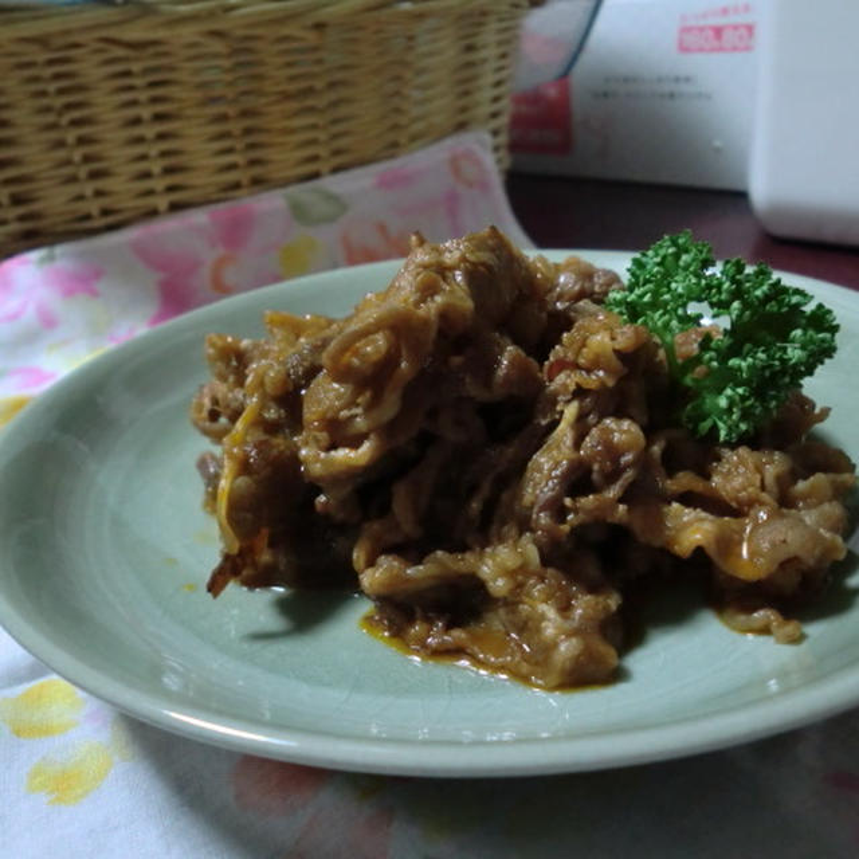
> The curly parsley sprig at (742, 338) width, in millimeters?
Roughly 46 mm.
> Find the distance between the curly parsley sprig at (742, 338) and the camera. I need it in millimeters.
Its depth is about 343 mm.
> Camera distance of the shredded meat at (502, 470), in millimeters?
I'd say 340 mm.
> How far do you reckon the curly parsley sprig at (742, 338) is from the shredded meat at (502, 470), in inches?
Somewhere around 2.4 in.
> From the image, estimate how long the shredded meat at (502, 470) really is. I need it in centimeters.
14.4 cm end to end.
